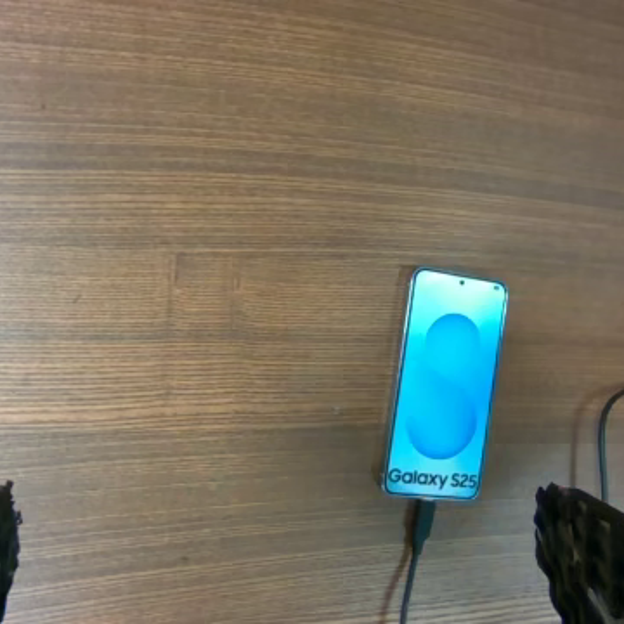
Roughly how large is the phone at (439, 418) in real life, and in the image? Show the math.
Real span ≈ 14.5 cm
Edges: (428, 498), (460, 276)
Span in pixels = √((460 − 428)² + (498 − 276)²) = 224 px
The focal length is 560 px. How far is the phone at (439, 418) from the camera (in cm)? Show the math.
Depth = focal length × real span / span in pixels = 560 × 14.5 / 224 = 36.2 cm
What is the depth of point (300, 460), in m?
0.347
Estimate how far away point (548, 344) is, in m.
0.395
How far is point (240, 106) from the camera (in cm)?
33.3
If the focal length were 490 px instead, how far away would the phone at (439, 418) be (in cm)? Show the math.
Depth = focal length × real span / span in pixels = 490 × 14.5 / 224 = 31.7 cm
